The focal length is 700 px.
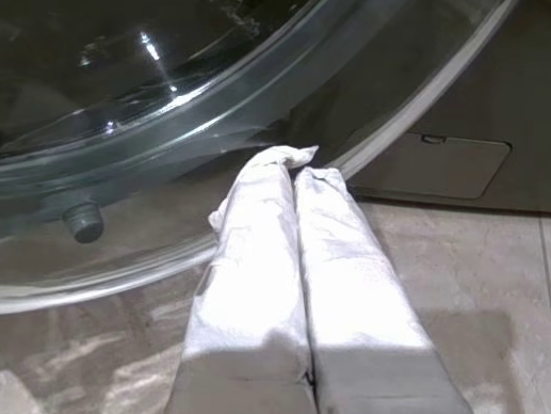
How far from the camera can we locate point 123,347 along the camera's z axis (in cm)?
73.4

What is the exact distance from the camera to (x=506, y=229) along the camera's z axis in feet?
2.77

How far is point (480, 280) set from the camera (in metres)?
0.81

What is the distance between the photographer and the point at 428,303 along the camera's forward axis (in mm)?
786

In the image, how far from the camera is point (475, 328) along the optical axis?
0.78 metres

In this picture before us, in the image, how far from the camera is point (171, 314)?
0.76 meters

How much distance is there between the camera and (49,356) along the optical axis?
0.72 meters

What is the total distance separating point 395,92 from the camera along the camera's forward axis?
0.28 meters

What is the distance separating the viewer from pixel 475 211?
0.85 m
